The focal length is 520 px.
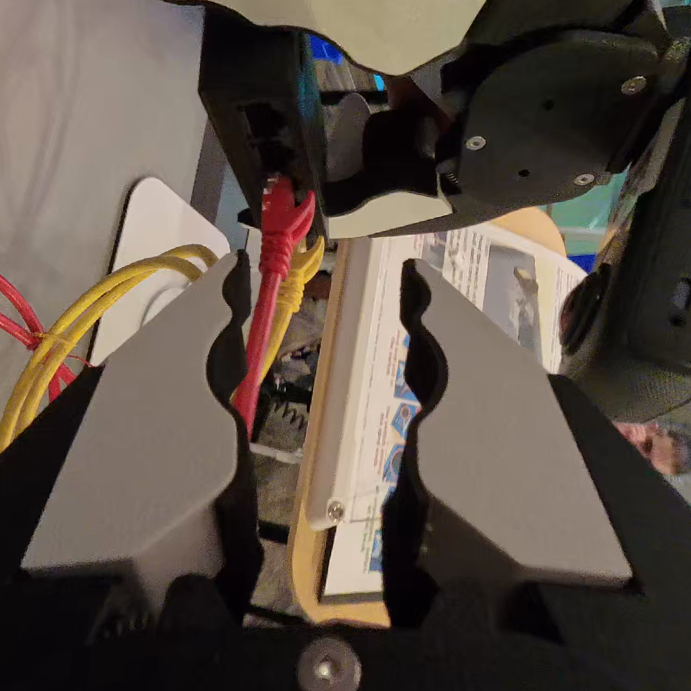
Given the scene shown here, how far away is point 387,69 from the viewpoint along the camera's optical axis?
0.443ft

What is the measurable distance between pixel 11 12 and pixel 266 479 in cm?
274.5

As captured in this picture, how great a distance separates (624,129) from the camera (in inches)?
5.91

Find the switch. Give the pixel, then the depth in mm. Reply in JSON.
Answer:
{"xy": [255, 94], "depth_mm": 129}

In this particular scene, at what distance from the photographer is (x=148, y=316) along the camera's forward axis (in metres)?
0.392

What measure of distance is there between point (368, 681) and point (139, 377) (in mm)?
60

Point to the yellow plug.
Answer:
(303, 272)

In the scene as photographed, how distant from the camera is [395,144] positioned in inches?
7.71

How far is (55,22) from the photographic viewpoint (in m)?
0.281

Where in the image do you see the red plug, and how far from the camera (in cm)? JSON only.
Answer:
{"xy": [281, 222], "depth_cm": 15.9}

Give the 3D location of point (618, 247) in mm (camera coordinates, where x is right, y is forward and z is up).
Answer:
(68, 132, 25)

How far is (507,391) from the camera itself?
0.297 feet

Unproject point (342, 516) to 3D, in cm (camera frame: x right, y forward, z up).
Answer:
(-0.3, 32.7, -10.3)

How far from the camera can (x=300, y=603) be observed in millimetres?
334

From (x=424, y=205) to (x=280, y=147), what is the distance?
0.229 feet

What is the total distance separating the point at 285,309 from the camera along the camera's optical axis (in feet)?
0.587
